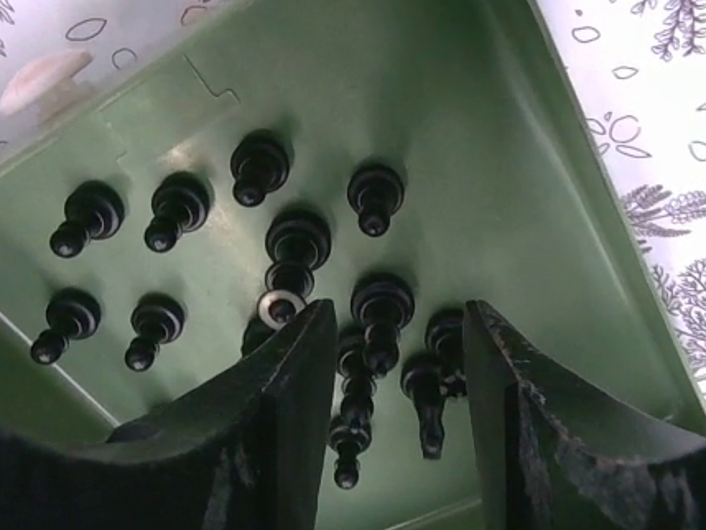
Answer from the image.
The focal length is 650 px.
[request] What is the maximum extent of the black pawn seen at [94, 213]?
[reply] 2.1 cm
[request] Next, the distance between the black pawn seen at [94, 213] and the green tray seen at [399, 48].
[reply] 9.4 cm
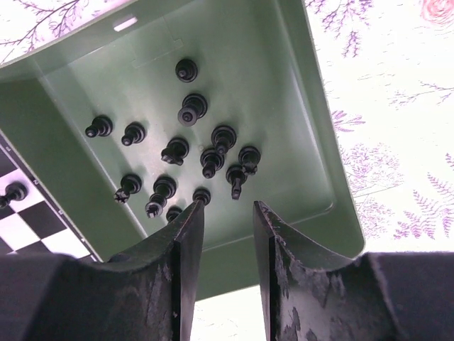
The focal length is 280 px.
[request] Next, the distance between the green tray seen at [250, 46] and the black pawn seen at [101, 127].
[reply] 12.4 cm
